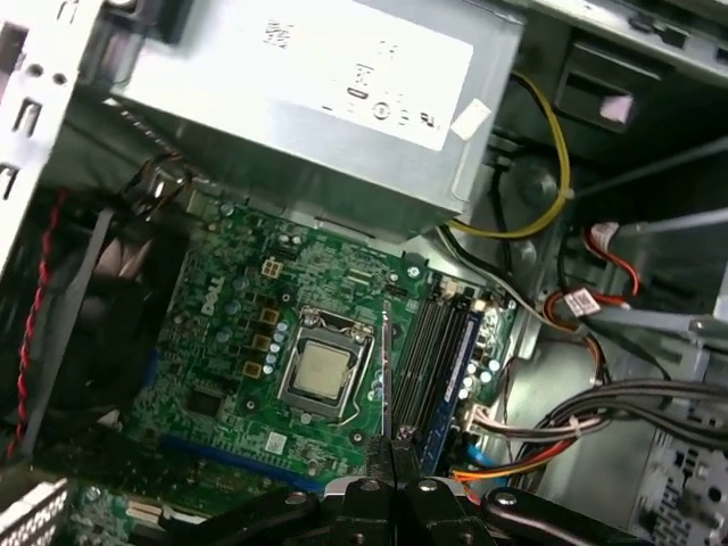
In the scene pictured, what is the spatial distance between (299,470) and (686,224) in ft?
0.871

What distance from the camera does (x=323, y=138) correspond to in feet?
0.539

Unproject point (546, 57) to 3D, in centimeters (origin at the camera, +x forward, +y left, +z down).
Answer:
(20.5, -8.5, -10.2)

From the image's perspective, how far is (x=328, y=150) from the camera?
16.5cm

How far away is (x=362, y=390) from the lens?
30.7cm

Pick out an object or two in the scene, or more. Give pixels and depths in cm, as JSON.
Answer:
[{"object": "silver power supply", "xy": [320, 68], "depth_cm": 16.4}, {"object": "processor socket", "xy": [320, 373], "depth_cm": 29.9}]

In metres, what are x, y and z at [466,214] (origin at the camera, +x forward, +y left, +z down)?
(0.324, -0.075, -0.047)

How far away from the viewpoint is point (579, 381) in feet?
1.105

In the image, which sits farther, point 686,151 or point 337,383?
point 337,383

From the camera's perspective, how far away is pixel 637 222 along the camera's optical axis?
0.806ft

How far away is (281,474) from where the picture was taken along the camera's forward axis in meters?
0.294

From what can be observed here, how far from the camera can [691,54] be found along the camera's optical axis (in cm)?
16.6

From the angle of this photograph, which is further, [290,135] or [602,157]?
[602,157]

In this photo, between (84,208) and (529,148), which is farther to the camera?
(529,148)

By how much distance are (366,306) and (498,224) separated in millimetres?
113

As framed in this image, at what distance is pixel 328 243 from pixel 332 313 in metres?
0.047

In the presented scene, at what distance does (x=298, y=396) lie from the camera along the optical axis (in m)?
0.299

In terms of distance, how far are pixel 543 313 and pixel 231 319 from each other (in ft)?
0.677
